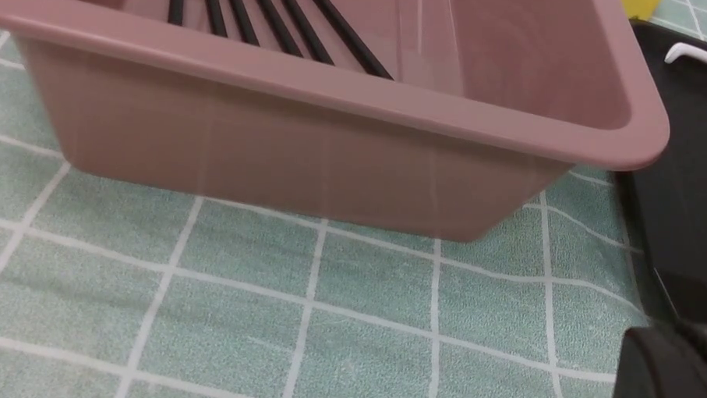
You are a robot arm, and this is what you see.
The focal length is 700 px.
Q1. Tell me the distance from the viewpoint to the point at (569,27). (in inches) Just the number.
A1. 11.2

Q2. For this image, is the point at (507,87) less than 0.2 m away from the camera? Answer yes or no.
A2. no

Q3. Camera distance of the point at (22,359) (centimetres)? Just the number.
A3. 21.0

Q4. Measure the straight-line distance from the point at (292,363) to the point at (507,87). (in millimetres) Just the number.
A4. 166

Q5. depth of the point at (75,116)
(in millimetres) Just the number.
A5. 228

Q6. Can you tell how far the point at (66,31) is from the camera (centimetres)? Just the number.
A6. 17.9

